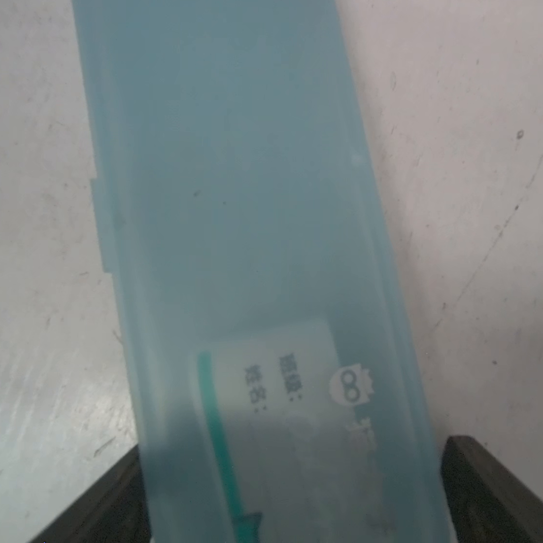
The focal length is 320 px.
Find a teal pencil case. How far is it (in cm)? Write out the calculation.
Location: (292, 244)
Endpoints: (113, 278), (385, 227)
Apparent size = sqrt((385 - 113)^2 + (278 - 227)^2) = 277 px
Real size ≈ 8.3 cm
Depth = focal length * real size / apparent size = 320 * 8.3 / 277 = 9.6 cm
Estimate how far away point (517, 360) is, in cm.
9.8
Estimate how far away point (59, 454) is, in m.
0.097
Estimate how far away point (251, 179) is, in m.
0.099
